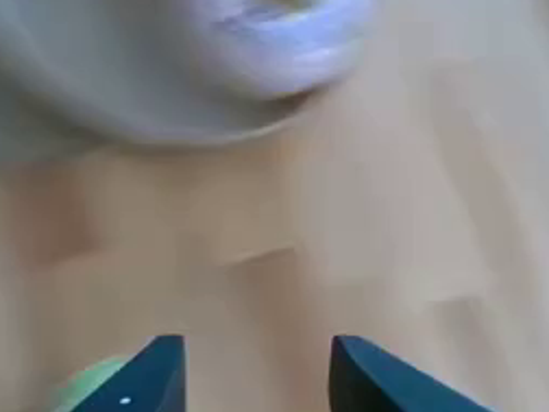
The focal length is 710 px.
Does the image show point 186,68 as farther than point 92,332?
Yes

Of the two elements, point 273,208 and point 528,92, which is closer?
point 273,208

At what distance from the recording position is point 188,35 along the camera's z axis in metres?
0.309

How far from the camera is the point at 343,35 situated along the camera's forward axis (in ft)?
1.030

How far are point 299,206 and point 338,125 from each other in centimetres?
4.8

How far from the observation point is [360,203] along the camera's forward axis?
13.11 inches

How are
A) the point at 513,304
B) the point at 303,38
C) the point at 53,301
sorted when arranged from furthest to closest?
the point at 513,304
the point at 303,38
the point at 53,301

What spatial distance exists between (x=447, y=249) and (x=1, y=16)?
225 mm

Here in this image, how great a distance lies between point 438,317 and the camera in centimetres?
33.1

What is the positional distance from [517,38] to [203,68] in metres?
0.194

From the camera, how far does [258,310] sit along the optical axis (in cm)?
29.6

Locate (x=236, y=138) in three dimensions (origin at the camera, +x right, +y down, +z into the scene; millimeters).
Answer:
(-17, -28, 294)

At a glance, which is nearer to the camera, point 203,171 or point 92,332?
point 92,332

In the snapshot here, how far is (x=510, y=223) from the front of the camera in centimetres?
36.5

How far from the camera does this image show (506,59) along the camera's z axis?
0.400m

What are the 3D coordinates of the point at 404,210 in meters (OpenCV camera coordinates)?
(0.060, 0.002, 0.341)

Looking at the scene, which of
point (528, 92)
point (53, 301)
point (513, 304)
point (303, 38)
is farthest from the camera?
point (528, 92)

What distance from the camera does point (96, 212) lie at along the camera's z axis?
0.922 ft

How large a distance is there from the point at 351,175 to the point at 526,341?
4.52 inches

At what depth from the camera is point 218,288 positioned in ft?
0.957

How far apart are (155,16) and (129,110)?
55 mm

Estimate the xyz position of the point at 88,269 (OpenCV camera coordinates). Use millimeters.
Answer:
(-74, 25, 273)

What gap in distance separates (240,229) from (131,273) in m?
0.052
